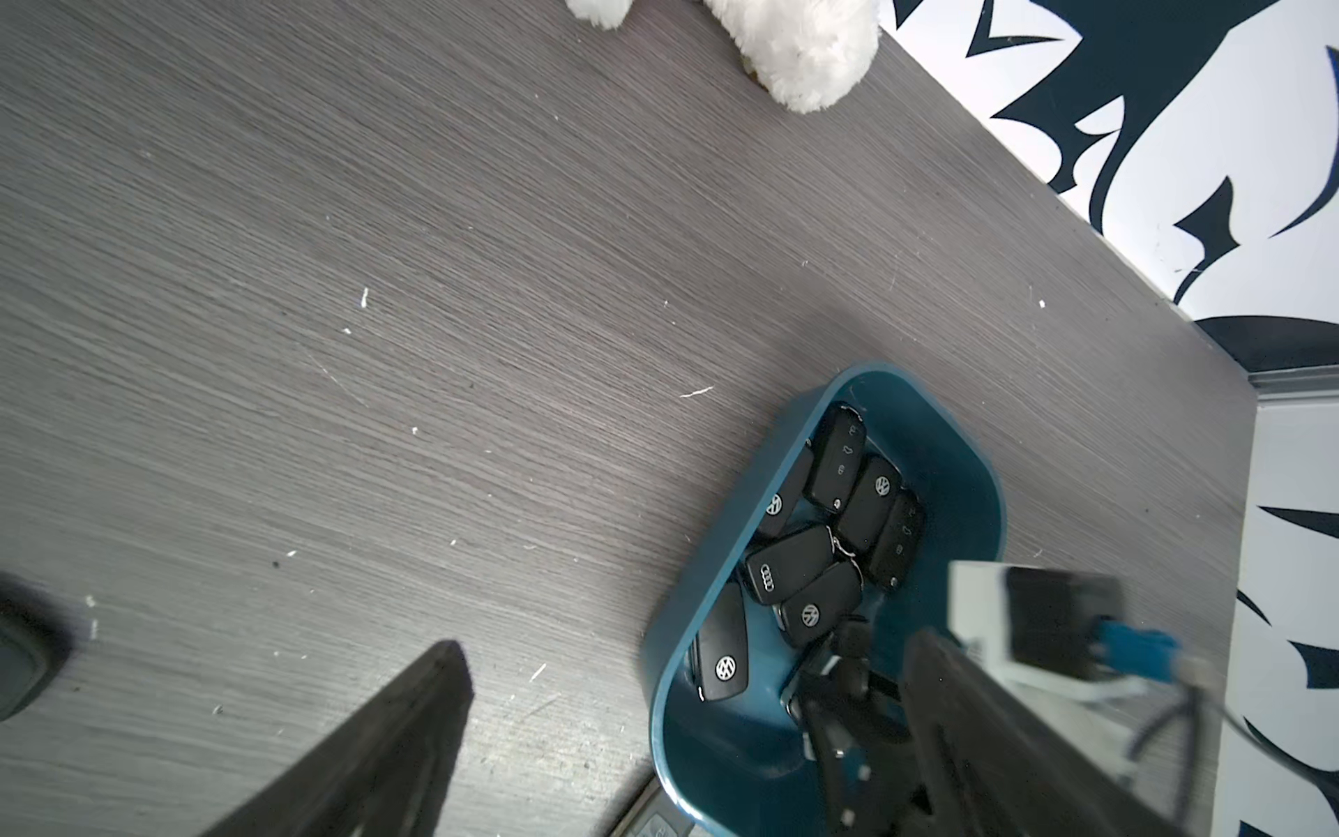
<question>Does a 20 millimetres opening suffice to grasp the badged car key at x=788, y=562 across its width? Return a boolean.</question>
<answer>false</answer>
